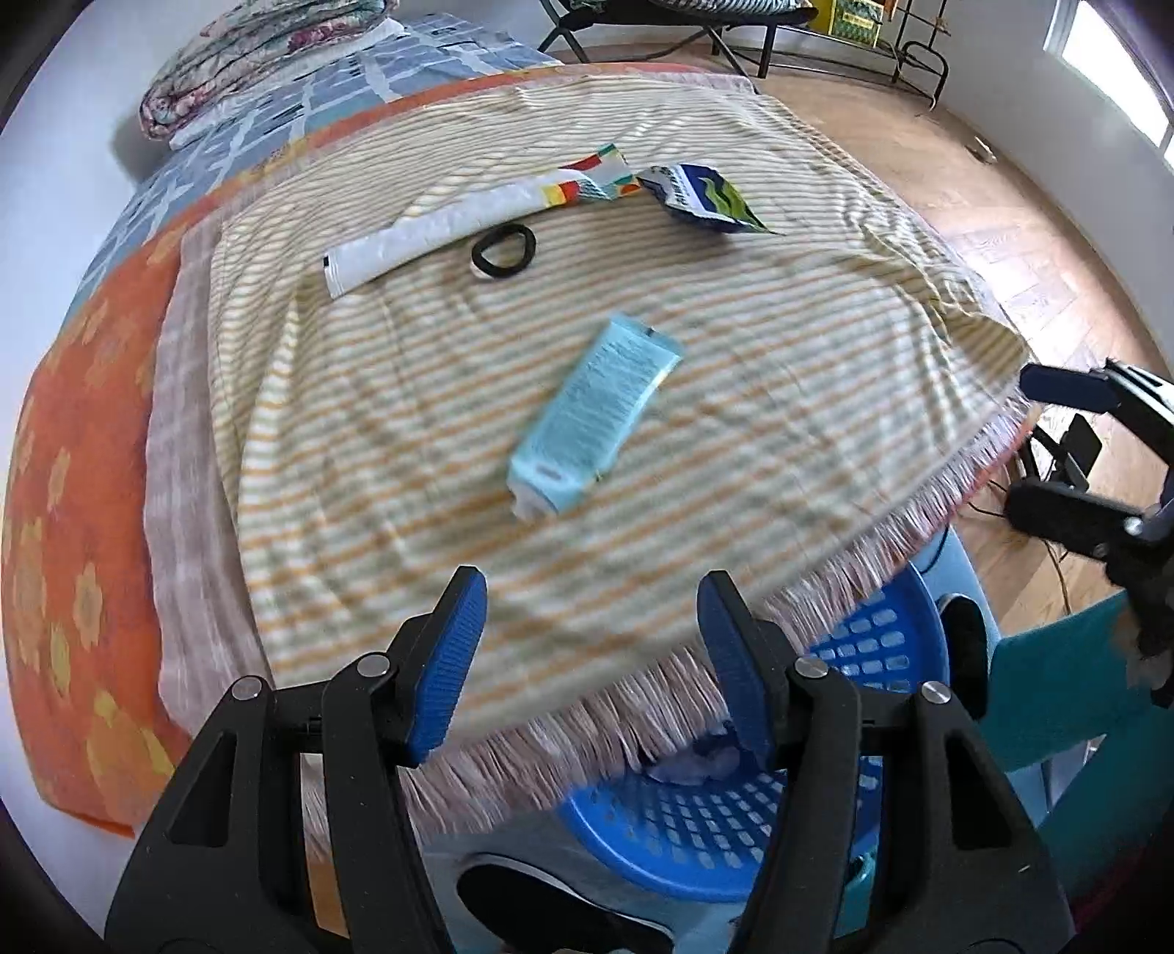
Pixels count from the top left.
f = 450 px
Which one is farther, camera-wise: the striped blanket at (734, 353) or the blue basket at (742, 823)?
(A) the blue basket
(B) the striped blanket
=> A
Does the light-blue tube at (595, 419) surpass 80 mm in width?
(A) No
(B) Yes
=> A
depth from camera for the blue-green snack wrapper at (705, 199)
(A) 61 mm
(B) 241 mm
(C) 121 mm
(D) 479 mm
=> B
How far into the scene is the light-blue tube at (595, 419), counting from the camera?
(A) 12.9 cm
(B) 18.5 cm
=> B
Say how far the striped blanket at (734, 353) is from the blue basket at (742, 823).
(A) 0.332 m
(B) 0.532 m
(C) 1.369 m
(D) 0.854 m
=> A
